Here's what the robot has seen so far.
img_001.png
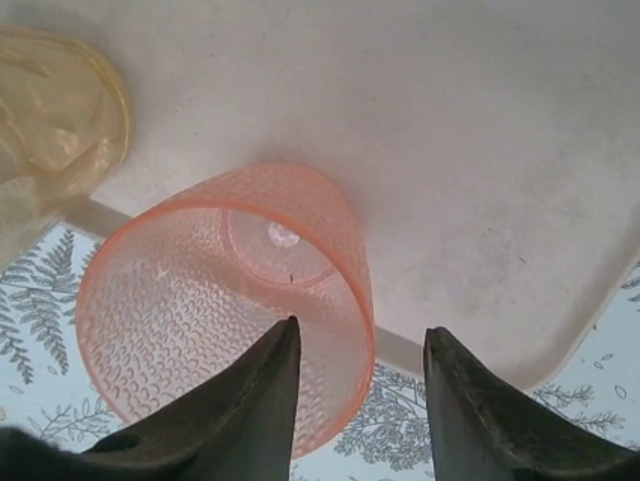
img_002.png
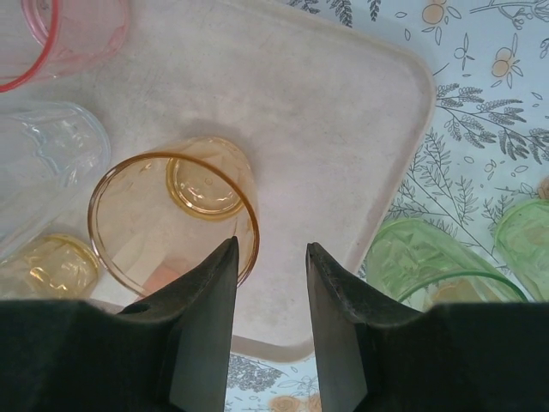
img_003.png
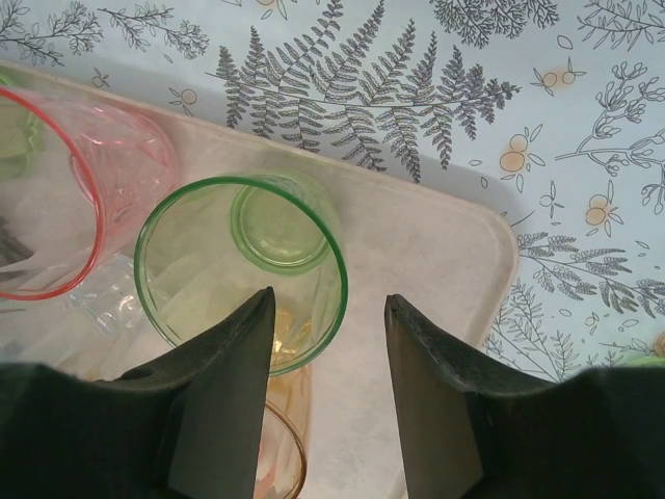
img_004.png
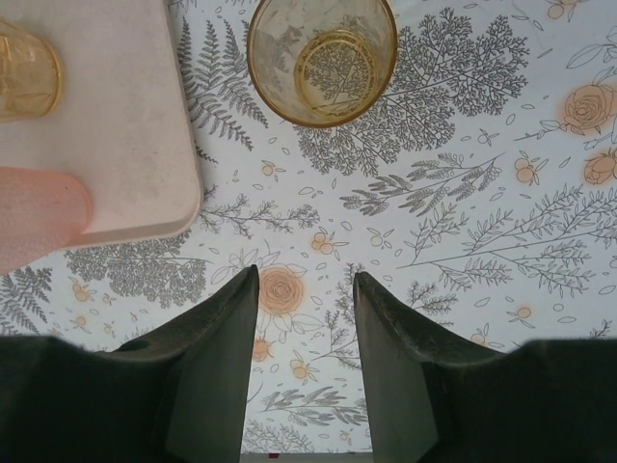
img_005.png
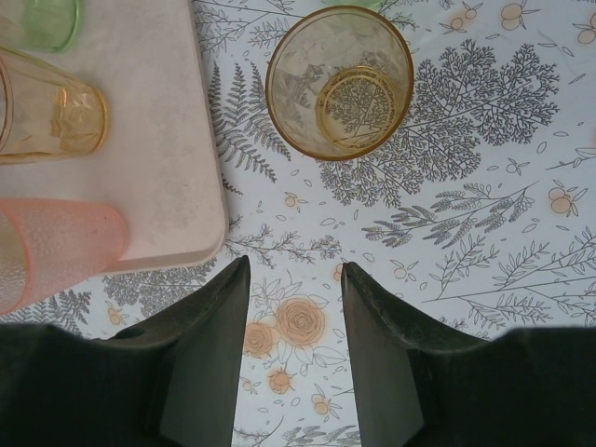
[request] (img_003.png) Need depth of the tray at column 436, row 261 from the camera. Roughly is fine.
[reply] 0.24 metres.
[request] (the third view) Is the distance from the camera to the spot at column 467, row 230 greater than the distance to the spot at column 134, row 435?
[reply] Yep.
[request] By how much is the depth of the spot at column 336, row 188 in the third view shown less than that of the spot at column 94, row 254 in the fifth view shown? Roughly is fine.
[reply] 0.04 metres.
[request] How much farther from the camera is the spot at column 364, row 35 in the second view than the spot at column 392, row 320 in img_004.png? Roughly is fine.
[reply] 0.12 metres.
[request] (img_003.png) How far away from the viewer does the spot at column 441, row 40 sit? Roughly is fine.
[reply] 0.20 metres.
